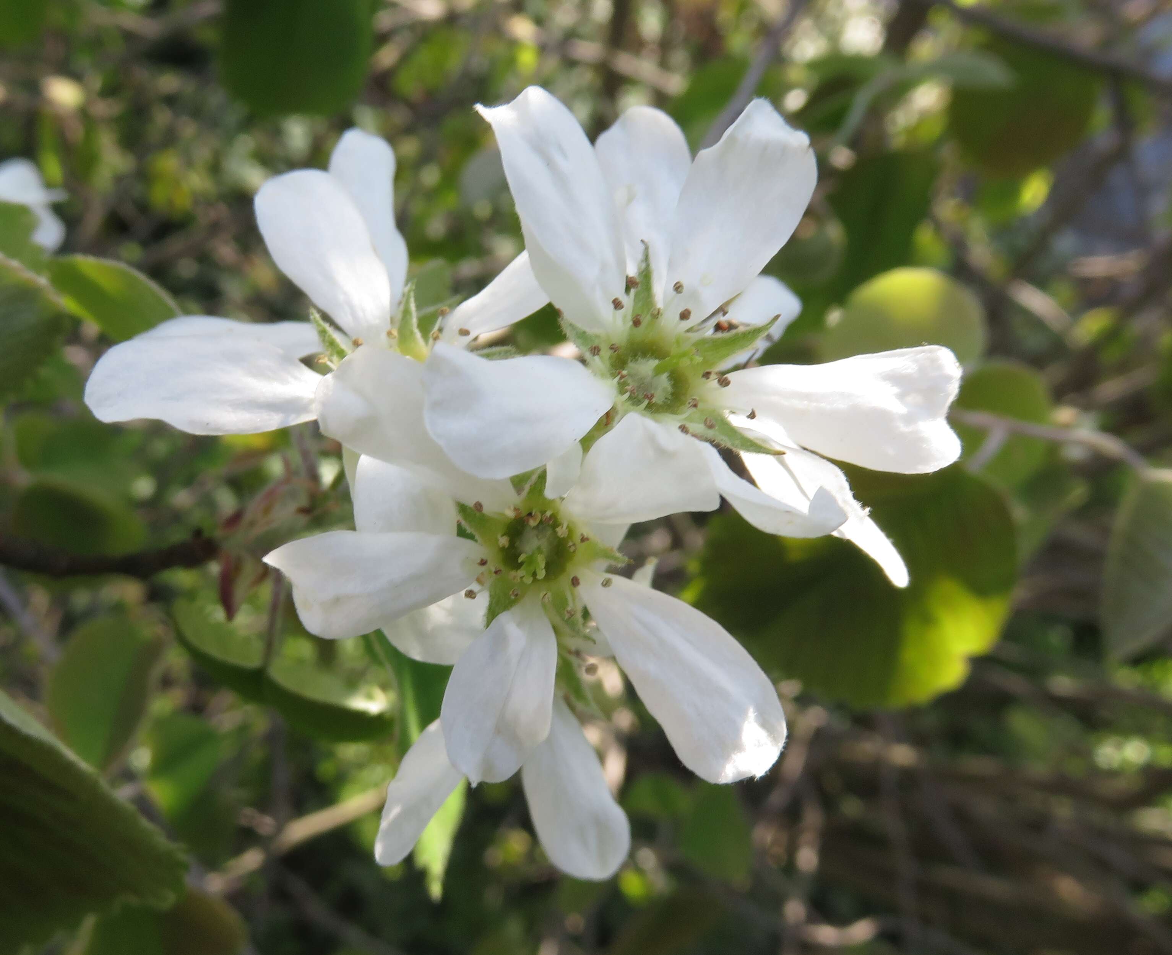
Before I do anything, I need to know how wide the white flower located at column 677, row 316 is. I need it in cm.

I'd say 3.7 cm.

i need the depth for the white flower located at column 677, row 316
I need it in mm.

That's 97 mm.

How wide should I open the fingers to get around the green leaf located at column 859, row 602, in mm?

Looks like 28 mm.

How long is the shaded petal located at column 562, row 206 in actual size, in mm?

I'd guess 16 mm.

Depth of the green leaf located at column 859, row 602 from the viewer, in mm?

126 mm, roughly.

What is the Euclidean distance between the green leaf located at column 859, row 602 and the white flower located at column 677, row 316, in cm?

It comes to 4.1 cm.

